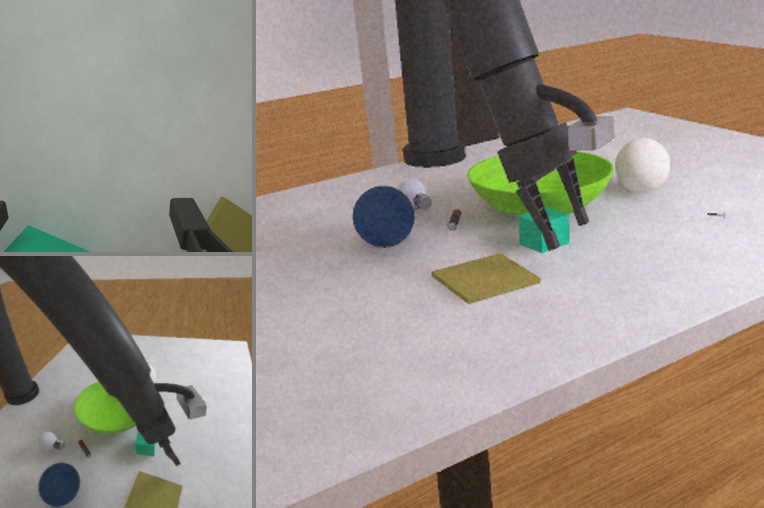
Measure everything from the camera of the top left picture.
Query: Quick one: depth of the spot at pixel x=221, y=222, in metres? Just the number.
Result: 0.12
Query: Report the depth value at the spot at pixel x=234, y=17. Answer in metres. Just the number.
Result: 0.13
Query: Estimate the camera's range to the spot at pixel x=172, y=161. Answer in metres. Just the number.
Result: 0.12
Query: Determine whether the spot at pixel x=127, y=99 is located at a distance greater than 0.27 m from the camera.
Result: no
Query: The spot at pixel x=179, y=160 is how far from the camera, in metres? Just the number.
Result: 0.12
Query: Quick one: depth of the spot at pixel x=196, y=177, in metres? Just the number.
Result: 0.12
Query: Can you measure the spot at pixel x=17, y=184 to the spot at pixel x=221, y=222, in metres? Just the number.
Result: 0.11
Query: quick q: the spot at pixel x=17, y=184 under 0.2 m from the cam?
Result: yes
